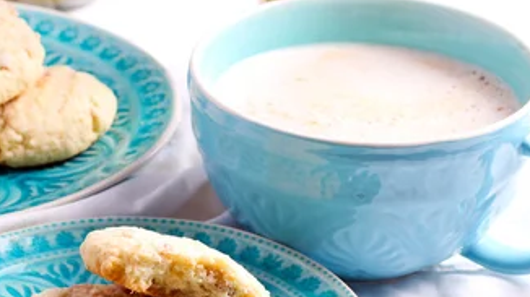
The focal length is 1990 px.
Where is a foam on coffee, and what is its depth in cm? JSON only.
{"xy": [364, 91], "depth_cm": 71.0}
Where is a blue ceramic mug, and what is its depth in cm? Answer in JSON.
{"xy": [381, 179], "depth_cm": 65.9}
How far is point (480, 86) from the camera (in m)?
0.72
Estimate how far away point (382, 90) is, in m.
0.71
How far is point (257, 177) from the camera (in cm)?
68.3
